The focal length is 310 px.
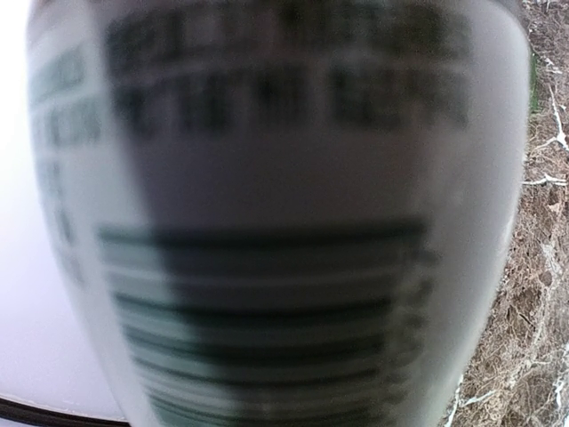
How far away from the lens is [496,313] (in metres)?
0.25

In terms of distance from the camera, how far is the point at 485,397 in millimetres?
218

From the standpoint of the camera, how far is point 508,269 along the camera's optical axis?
26.2 centimetres

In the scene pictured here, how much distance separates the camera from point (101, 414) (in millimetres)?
487

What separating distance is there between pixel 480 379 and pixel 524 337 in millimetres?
63

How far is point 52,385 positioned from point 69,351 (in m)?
0.09

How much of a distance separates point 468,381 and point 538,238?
0.17m

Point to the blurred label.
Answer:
[284,222]

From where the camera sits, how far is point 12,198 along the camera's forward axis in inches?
14.61

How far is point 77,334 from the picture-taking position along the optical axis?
18.16 inches

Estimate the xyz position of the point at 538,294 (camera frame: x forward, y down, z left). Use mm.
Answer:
(229, 83, -272)

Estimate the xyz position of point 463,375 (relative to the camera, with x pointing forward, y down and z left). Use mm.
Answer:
(244, 166, -192)

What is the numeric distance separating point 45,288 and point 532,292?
70.2 cm

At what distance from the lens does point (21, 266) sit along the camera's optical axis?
0.39m

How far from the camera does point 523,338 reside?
22.1 centimetres
